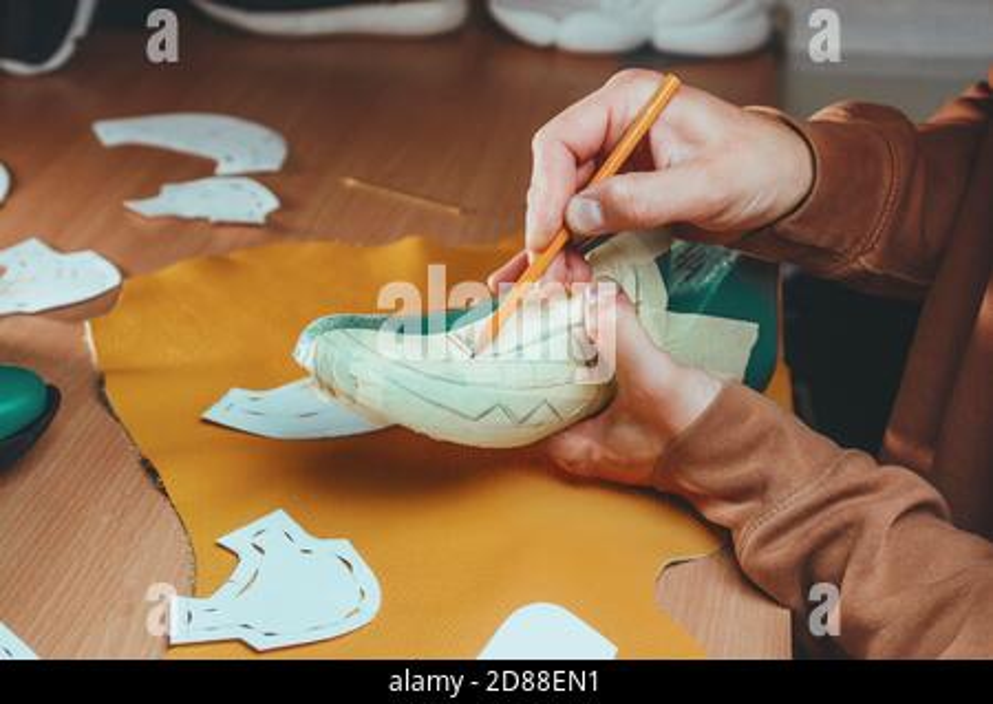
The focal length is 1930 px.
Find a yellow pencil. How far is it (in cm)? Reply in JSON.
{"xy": [563, 232], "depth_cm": 111.7}
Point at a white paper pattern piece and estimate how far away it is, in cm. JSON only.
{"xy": [281, 590], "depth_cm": 100.0}
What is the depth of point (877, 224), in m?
1.238
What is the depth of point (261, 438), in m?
1.115
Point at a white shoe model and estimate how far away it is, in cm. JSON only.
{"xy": [546, 347], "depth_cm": 106.1}
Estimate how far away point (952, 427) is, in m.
1.190
